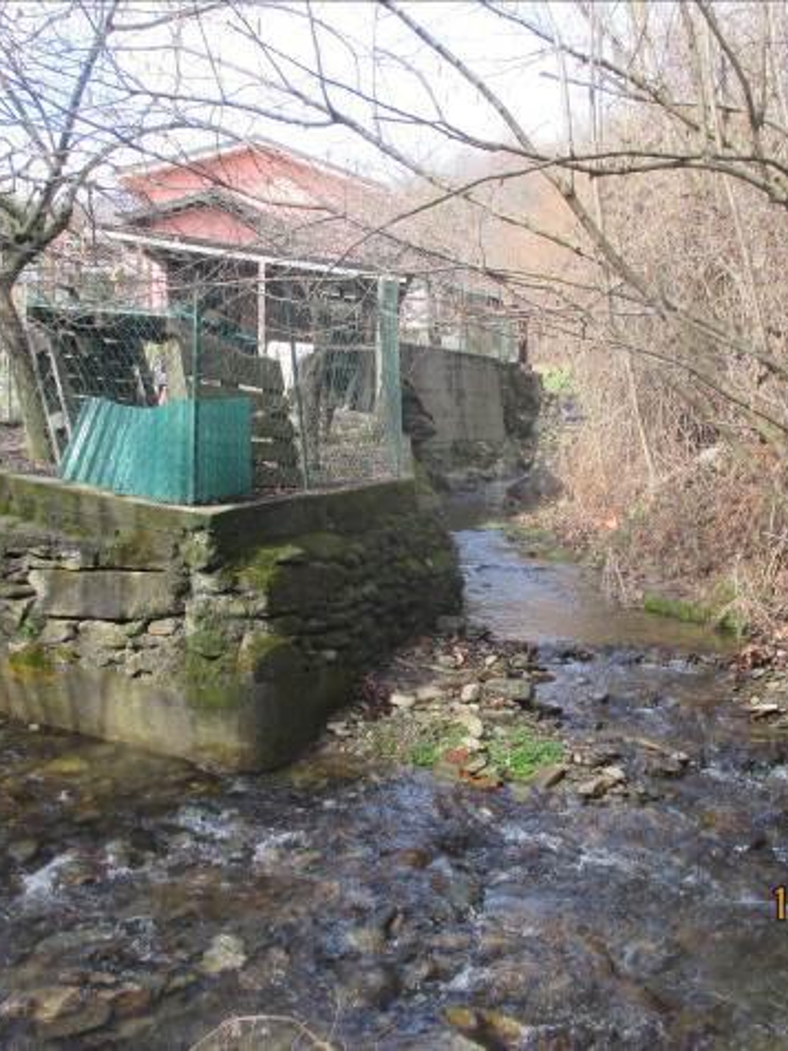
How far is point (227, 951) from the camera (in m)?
4.152
